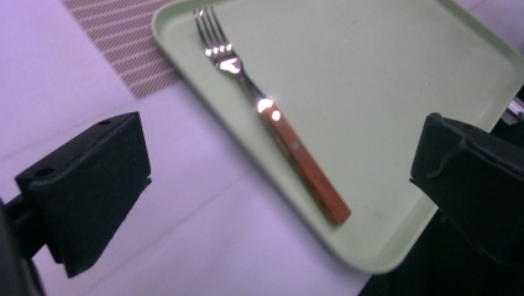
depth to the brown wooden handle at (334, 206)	19 centimetres
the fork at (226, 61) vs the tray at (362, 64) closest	The fork
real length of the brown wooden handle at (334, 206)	10 centimetres
